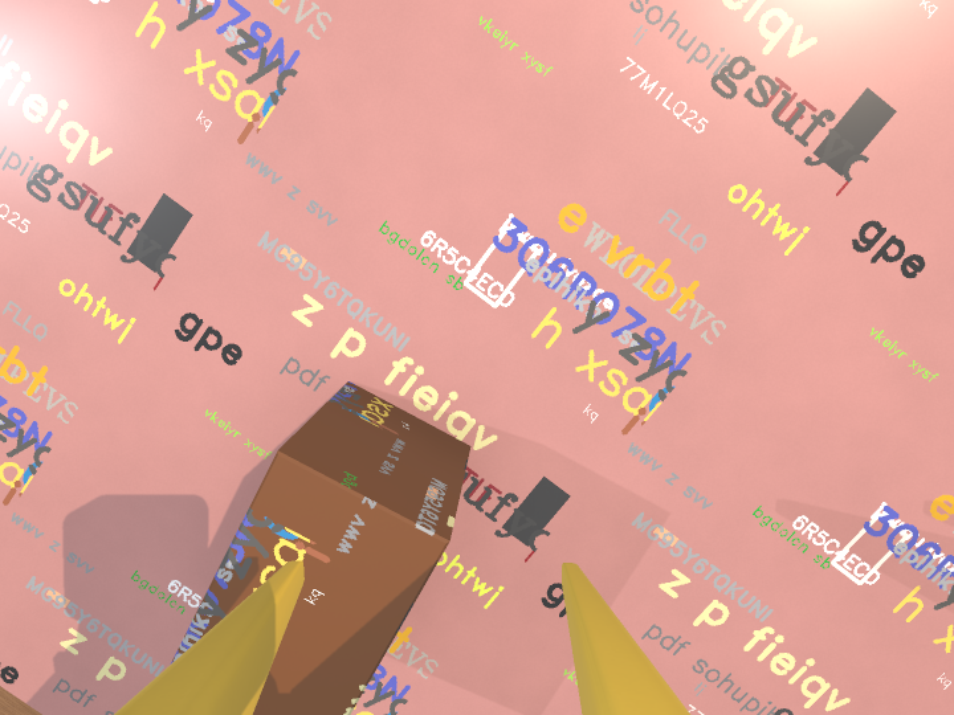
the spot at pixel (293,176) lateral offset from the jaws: Left 6 cm
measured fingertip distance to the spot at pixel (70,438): 22 cm
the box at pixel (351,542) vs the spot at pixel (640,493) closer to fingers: The box
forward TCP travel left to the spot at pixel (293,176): 15 cm
